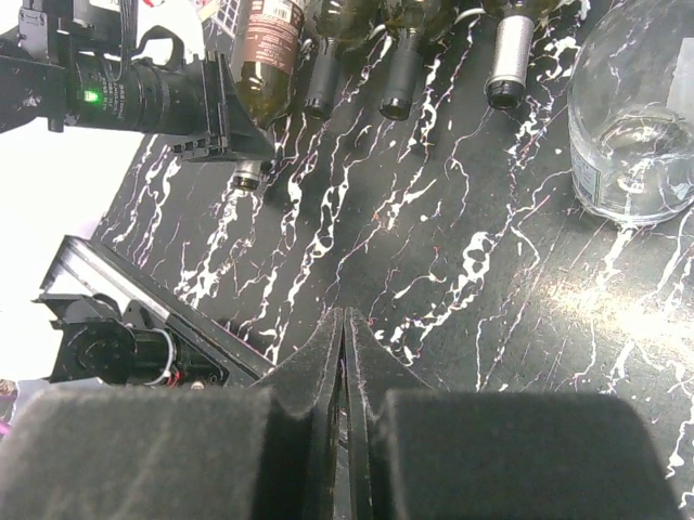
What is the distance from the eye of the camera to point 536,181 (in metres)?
0.360

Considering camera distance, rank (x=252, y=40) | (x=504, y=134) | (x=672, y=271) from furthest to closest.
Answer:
(x=252, y=40) > (x=504, y=134) > (x=672, y=271)

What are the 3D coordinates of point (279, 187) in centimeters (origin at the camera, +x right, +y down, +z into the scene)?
(-7.9, -8.8, 49.2)

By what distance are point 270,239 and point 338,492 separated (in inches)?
15.83

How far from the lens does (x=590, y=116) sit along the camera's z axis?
0.758ft

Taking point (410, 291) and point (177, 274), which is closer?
point (410, 291)

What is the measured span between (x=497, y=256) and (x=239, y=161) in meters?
0.287

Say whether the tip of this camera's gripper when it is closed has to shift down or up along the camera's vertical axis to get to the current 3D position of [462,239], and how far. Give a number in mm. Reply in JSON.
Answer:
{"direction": "up", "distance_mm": 41}

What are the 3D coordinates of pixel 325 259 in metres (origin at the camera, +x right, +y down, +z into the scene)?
(-0.022, -0.005, 0.440)

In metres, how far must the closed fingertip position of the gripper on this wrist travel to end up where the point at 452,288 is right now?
0.242

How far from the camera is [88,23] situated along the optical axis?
12.17 inches

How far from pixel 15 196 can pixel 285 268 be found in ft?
1.430

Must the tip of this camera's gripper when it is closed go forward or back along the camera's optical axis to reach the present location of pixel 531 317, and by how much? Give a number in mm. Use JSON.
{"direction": "forward", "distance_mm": 188}

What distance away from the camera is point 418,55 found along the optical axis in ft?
1.280

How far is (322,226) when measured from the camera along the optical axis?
45.1 cm

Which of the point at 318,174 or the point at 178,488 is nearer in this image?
the point at 178,488

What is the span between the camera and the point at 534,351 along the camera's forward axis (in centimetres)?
33.1

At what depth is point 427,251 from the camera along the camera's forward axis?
39.1 cm

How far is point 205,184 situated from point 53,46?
0.259m

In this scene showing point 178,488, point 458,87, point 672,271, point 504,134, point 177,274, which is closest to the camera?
point 178,488

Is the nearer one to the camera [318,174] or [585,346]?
[585,346]

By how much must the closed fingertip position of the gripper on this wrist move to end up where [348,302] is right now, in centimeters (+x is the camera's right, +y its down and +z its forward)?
(0.2, 1.8, 26.8)

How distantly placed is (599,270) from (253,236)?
1.146 feet

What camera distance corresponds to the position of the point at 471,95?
40.6 centimetres

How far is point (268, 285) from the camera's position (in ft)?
1.533

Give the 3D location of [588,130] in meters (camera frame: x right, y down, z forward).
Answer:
(0.136, -0.076, 0.238)

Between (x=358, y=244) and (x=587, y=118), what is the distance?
236 millimetres
